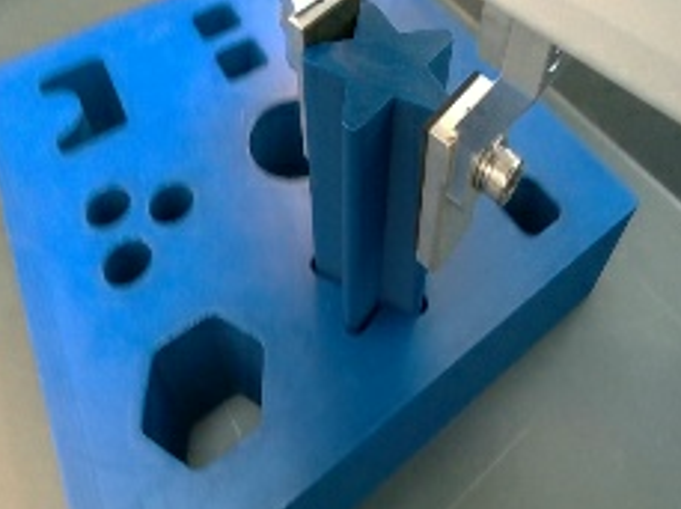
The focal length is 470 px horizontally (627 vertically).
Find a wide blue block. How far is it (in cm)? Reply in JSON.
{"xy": [165, 275], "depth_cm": 17.6}
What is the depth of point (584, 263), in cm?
19.7
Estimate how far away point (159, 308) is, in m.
0.170
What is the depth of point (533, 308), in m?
0.186
